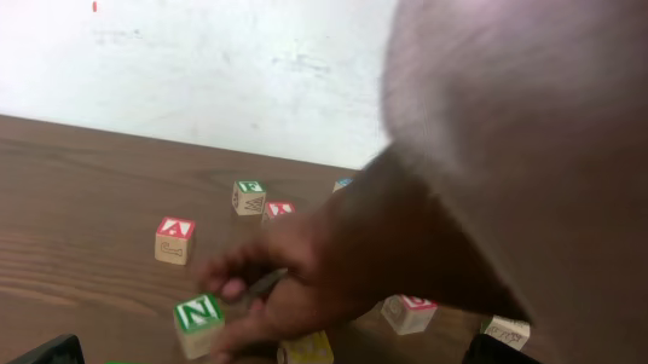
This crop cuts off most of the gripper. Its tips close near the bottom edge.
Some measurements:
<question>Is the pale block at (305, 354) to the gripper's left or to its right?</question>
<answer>Right.</answer>
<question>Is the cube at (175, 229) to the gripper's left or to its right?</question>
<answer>Left.</answer>
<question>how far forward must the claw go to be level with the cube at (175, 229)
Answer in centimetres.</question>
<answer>Roughly 24.6 centimetres.</answer>
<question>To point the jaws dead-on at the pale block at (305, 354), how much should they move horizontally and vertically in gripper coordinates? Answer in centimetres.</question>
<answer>2.3 centimetres right, then 12.8 centimetres down.</answer>
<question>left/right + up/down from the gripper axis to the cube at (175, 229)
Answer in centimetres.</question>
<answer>8.7 centimetres left, then 9.4 centimetres down.</answer>
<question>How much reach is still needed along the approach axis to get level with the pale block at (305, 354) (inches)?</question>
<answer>Roughly 5.0 inches.</answer>
